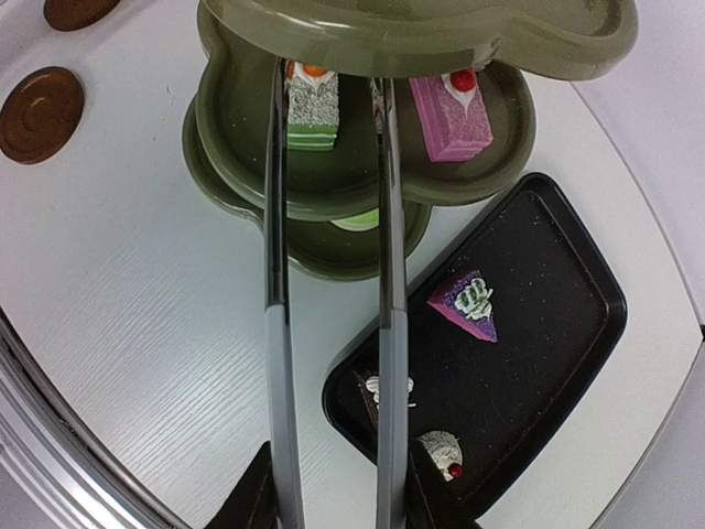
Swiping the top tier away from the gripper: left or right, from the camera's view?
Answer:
right
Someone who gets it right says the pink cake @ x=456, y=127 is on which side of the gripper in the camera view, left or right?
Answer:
right
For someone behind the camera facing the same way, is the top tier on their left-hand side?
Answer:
no
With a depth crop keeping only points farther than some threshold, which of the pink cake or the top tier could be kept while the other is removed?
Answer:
the pink cake
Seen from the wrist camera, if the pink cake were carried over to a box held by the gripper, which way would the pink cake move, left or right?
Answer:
left
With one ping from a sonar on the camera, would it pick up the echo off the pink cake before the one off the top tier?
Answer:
no
